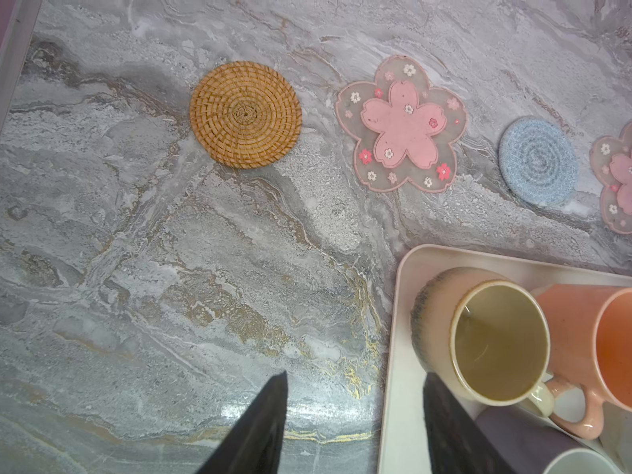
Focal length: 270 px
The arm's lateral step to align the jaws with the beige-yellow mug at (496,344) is 13.1 cm to the right.
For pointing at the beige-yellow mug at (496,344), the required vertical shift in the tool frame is down.
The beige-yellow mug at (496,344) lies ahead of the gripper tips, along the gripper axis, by 11.3 cm.
